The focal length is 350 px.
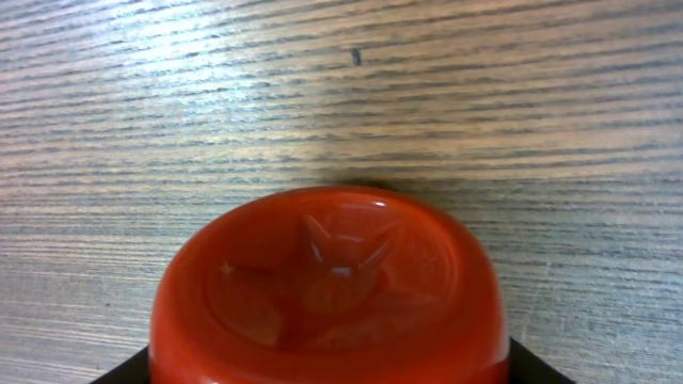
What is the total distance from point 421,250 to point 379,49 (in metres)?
0.046

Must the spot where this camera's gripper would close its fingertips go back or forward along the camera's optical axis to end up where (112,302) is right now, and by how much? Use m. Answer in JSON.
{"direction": "forward", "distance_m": 0.034}

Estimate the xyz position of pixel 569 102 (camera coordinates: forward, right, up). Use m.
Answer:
(0.074, 0.050, 0.019)

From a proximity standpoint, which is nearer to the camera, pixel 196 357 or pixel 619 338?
pixel 196 357

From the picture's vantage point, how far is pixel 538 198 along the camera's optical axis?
8.1 centimetres

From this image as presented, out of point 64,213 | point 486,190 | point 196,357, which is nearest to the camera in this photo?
point 196,357

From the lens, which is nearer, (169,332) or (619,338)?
(169,332)

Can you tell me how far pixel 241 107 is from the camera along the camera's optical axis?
0.299ft

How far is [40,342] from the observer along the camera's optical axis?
14.9cm

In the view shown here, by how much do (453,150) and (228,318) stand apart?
0.204 ft

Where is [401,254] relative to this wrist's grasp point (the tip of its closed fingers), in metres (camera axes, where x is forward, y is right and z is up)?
(-0.017, 0.014, 0.021)

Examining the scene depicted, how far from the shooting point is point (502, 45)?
2.87 inches

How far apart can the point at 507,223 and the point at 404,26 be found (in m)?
0.053

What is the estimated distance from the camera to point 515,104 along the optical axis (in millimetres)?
76

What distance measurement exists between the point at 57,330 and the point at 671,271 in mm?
208

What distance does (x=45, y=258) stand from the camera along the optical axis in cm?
13.0

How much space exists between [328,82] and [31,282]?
5.70 inches

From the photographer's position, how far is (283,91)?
3.43 inches

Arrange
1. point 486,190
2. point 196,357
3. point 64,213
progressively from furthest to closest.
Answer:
point 64,213 > point 486,190 > point 196,357

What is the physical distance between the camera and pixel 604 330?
8.8cm

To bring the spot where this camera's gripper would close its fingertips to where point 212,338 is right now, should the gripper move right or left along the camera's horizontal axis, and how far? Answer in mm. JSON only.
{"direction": "left", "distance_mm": 23}

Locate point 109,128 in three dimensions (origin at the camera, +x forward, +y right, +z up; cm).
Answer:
(10.3, -6.9, 1.9)

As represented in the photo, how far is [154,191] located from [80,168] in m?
0.028

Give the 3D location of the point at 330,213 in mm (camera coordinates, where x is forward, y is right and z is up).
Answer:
(84, -2, -6)

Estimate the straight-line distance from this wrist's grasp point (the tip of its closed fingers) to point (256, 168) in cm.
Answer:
4.7

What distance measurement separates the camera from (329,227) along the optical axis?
3.33 inches

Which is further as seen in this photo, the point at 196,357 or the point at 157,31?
the point at 157,31
